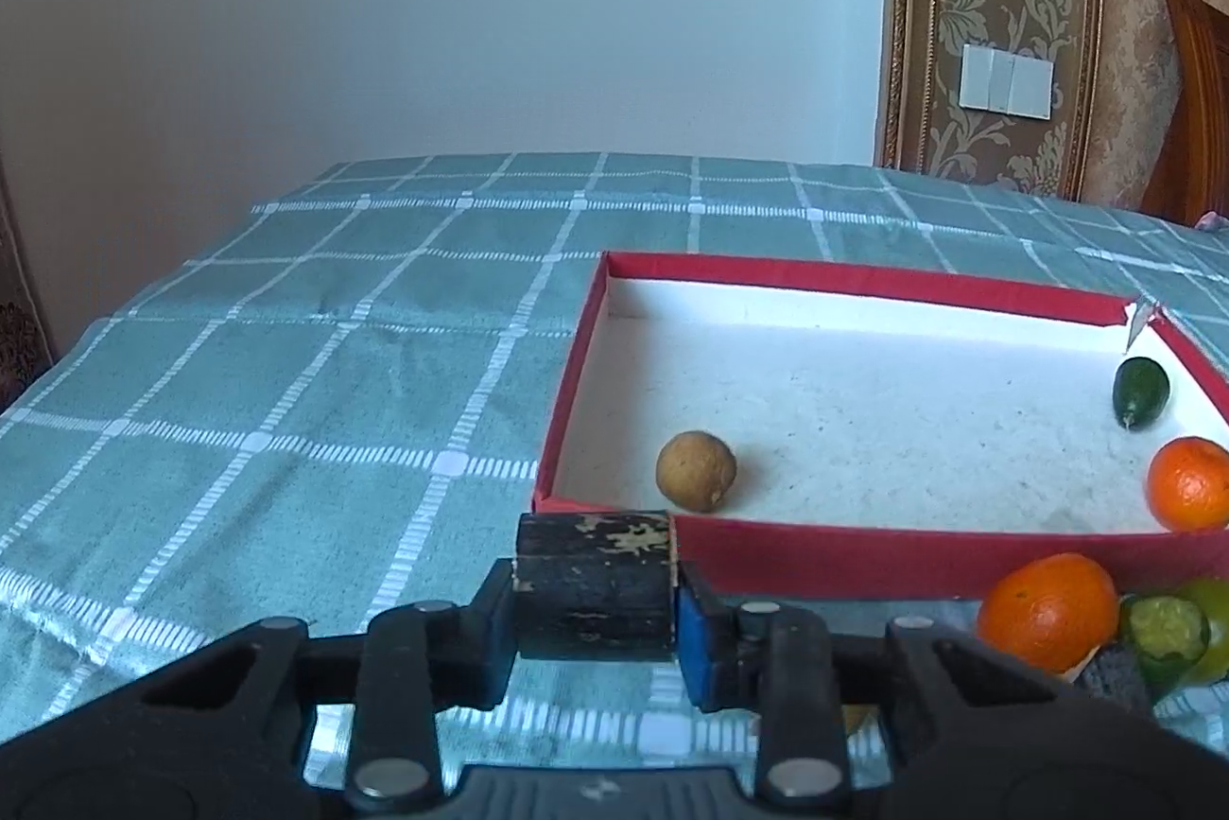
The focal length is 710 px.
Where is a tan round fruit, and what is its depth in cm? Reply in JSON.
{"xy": [696, 464], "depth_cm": 22.4}
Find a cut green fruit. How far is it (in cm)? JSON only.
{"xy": [1142, 388], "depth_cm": 25.9}
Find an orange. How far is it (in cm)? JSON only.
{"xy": [1053, 609], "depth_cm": 15.0}
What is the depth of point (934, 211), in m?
0.538
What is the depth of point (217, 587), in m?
0.207
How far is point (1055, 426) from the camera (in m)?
0.274
